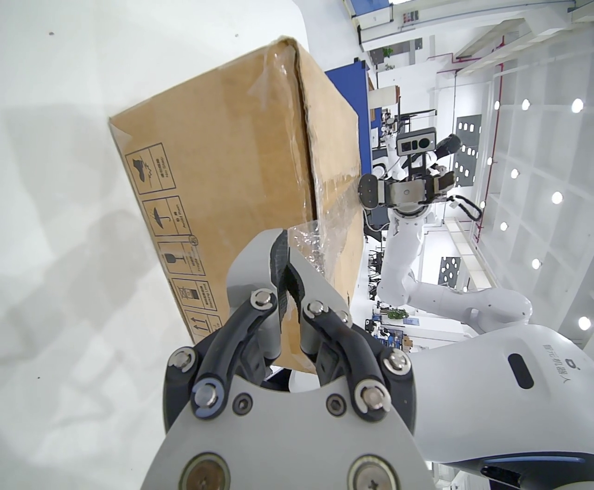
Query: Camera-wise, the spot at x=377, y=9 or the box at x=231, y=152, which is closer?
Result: The box at x=231, y=152.
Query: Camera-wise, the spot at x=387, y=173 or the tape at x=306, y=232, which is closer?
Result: The tape at x=306, y=232.
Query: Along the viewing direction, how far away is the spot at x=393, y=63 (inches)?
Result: Approximately 226.4 inches.
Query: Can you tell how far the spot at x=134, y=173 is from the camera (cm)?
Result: Approximately 18.0 centimeters.
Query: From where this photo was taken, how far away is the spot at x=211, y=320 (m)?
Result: Approximately 0.220 meters.
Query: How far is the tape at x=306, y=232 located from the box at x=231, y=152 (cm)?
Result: Approximately 7.0 centimeters.
